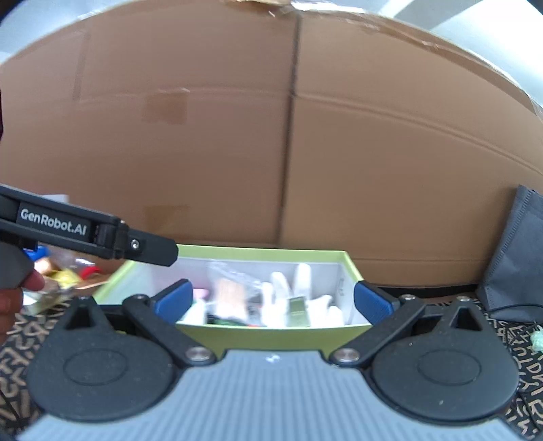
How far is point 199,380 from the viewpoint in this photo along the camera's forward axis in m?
0.049

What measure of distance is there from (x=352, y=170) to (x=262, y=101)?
142 millimetres

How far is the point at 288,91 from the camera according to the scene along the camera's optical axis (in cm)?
28.4

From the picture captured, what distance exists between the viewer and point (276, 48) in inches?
10.41

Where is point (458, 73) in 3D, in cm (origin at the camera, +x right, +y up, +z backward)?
(28.8, 23.2, -25.9)

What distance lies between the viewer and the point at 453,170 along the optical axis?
0.995 feet

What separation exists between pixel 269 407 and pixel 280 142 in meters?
0.296

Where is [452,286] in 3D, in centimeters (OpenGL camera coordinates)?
(32.3, -11.2, -36.0)

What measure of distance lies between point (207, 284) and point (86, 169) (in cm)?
24.8

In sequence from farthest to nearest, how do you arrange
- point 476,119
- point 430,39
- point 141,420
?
1. point 476,119
2. point 430,39
3. point 141,420

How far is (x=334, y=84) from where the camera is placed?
0.273 m

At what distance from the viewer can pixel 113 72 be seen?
25.4 centimetres

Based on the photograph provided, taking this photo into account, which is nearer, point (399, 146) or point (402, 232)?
point (399, 146)

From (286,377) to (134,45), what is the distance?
396 mm

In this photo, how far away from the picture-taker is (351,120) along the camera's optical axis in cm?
28.7

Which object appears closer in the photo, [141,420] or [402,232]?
[141,420]

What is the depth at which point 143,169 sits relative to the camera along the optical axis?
299mm
